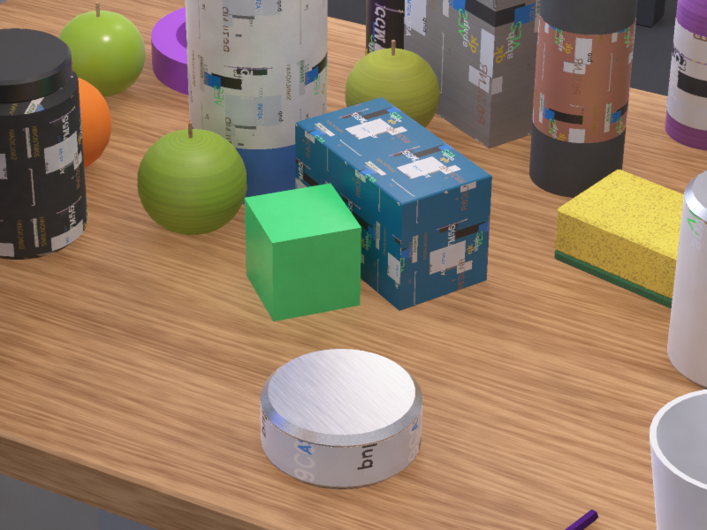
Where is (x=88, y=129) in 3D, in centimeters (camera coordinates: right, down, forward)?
(-16.7, -8.6, 131.7)

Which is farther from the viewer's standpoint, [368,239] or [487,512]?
[368,239]

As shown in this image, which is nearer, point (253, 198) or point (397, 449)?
point (397, 449)

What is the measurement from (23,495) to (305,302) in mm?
703

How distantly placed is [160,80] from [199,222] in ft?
0.758

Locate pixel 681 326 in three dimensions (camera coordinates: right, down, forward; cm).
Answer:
(18.0, 3.4, 114.4)

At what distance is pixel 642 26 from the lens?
3074 millimetres

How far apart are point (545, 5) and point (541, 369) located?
245mm

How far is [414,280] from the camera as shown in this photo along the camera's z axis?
1209 mm

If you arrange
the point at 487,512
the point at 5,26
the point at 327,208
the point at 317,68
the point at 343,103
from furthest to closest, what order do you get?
1. the point at 5,26
2. the point at 343,103
3. the point at 317,68
4. the point at 327,208
5. the point at 487,512

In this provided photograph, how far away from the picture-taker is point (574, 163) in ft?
4.315

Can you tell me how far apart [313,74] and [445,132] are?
145mm

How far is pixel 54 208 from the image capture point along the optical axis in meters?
1.242

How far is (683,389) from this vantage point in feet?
3.777

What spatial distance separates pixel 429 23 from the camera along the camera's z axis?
4.578 feet

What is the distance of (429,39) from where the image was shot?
1.401 meters

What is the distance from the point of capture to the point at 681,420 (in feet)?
3.283
